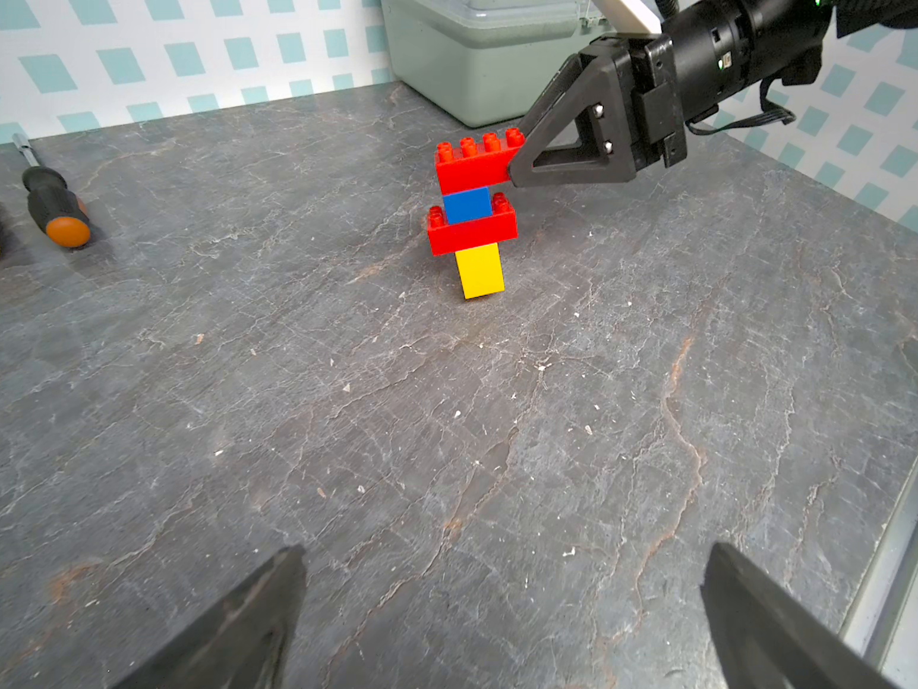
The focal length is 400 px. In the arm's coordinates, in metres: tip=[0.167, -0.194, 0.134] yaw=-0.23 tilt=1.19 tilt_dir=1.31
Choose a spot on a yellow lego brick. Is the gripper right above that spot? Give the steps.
Yellow lego brick: pixel (480, 269)
Where the gripper would land: (478, 646)
Offset right in the image ≈ -0.009 m
Offset up in the image ≈ 0.226 m
Image right, in the arm's axes = (cos(yaw), sin(yaw)) = (cos(-0.23), sin(-0.23)) = (0.974, -0.228)
Image up, in the arm's axes = (-sin(yaw), cos(yaw)) = (0.228, 0.974)
Move = offset right · image right + offset up · image up = -0.009 · (0.974, -0.228) + 0.226 · (0.228, 0.974) = (0.043, 0.222) m
Target = tip + move = (0.167, -0.194) + (0.043, 0.222) = (0.210, 0.028) m
Length of the move = √(0.043² + 0.222²) = 0.226 m
Lined up (within 0.02 m)? 0.226 ≥ 0.02, so no
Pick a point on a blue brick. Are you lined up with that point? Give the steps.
Blue brick: pixel (468, 205)
Where the gripper would land: (478, 646)
Offset right in the image ≈ -0.020 m
Offset up in the image ≈ 0.235 m
Image right, in the arm's axes = (cos(yaw), sin(yaw)) = (cos(-0.23), sin(-0.23)) = (0.974, -0.228)
Image up, in the arm's axes = (-sin(yaw), cos(yaw)) = (0.228, 0.974)
Move = offset right · image right + offset up · image up = -0.020 · (0.974, -0.228) + 0.235 · (0.228, 0.974) = (0.034, 0.233) m
Target = tip + move = (0.167, -0.194) + (0.034, 0.233) = (0.201, 0.039) m
Length of the move = √(0.034² + 0.233²) = 0.235 m
Lined up (within 0.02 m)? 0.235 ≥ 0.02, so no
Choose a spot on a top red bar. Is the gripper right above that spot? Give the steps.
Top red bar: pixel (471, 167)
Where the gripper would land: (478, 646)
Offset right in the image ≈ -0.018 m
Offset up in the image ≈ 0.236 m
Image right, in the arm's axes = (cos(yaw), sin(yaw)) = (cos(-0.23), sin(-0.23)) = (0.974, -0.228)
Image up, in the arm's axes = (-sin(yaw), cos(yaw)) = (0.228, 0.974)
Move = offset right · image right + offset up · image up = -0.018 · (0.974, -0.228) + 0.236 · (0.228, 0.974) = (0.036, 0.234) m
Target = tip + move = (0.167, -0.194) + (0.036, 0.234) = (0.203, 0.040) m
Length of the move = √(0.036² + 0.234²) = 0.237 m
Lined up (within 0.02 m)? 0.237 ≥ 0.02, so no
